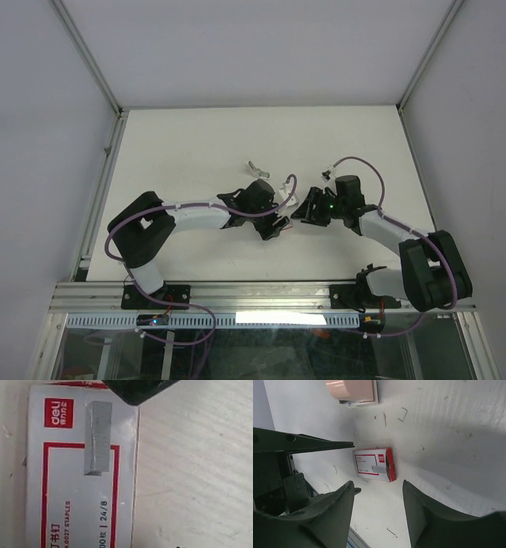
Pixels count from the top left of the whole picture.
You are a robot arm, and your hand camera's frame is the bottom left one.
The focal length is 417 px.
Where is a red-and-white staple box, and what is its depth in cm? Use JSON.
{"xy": [81, 485], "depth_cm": 14.8}
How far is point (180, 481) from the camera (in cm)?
16.2
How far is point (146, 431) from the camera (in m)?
0.16
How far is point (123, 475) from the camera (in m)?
0.15
